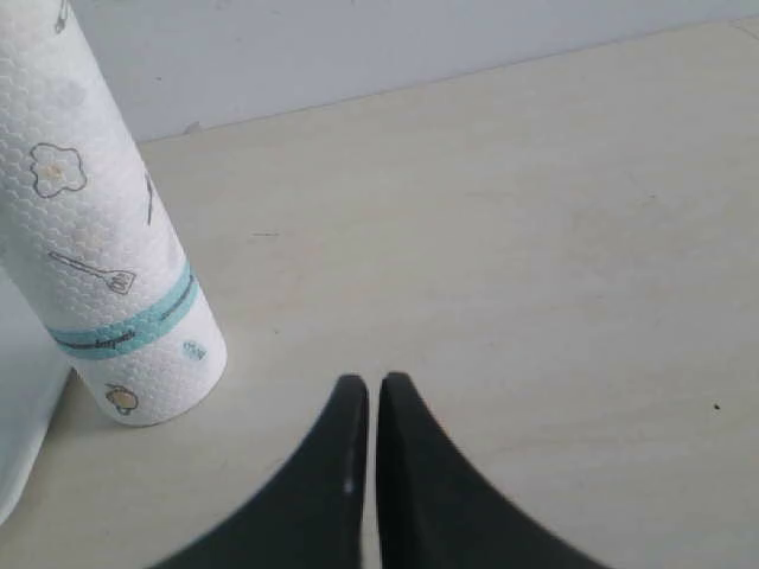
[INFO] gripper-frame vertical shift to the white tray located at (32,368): Down: 13.1 centimetres
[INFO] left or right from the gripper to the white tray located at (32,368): Left
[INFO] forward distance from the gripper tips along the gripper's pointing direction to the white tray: 24.2 centimetres
